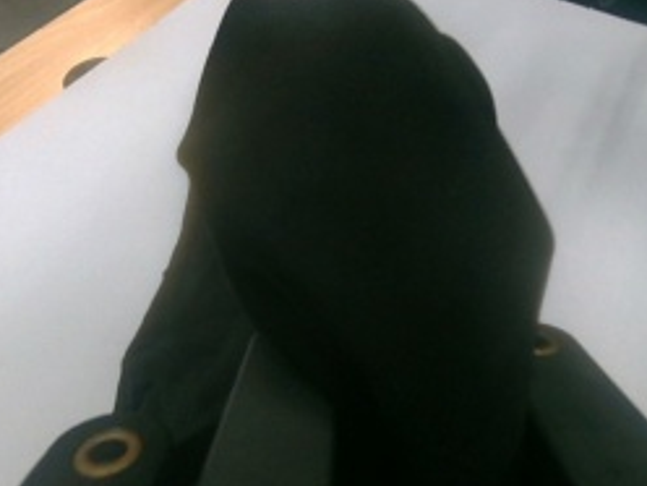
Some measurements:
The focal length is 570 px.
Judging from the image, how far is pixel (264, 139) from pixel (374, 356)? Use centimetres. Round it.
3 cm

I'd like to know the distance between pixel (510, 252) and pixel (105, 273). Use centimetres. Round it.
26 cm

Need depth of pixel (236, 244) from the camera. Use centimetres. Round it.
7 cm

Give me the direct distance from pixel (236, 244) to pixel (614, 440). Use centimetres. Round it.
5 cm

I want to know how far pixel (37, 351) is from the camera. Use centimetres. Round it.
27 cm

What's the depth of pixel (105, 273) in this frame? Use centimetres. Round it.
30 cm

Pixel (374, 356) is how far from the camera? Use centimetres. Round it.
7 cm

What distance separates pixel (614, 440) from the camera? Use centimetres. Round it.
6 cm

